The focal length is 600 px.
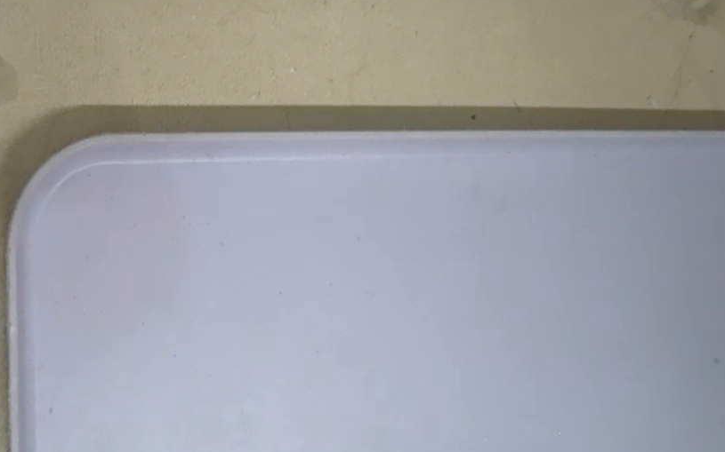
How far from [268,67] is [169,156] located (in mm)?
51

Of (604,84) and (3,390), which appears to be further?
(604,84)

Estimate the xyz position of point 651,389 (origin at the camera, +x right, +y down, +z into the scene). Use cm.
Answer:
(11.8, 6.6, 33.1)

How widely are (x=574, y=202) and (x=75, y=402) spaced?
8.82 inches

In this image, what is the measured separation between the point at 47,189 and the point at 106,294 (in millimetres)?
39

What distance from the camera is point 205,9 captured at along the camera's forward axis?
20.6 cm

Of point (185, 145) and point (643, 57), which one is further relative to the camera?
point (643, 57)

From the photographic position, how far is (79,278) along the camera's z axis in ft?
0.605

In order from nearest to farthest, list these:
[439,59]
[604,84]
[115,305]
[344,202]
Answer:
[115,305]
[344,202]
[439,59]
[604,84]

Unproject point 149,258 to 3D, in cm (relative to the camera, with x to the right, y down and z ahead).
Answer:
(-7.3, 1.1, 19.8)

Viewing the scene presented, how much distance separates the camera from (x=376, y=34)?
0.248 meters

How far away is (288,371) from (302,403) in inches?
0.50

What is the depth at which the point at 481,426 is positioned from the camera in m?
0.279

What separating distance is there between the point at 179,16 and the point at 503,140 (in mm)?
144

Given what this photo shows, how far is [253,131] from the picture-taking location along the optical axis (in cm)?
22.1

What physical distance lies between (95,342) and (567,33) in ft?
0.785

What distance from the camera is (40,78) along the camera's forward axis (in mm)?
175

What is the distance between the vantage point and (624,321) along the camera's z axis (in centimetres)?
32.1

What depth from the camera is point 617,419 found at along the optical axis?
1.048 ft

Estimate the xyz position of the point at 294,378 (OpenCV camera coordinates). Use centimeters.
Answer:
(-2.7, 5.3, 23.2)

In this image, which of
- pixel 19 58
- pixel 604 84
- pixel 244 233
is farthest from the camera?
pixel 604 84

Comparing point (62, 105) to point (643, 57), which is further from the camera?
point (643, 57)

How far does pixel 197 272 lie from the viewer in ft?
0.682
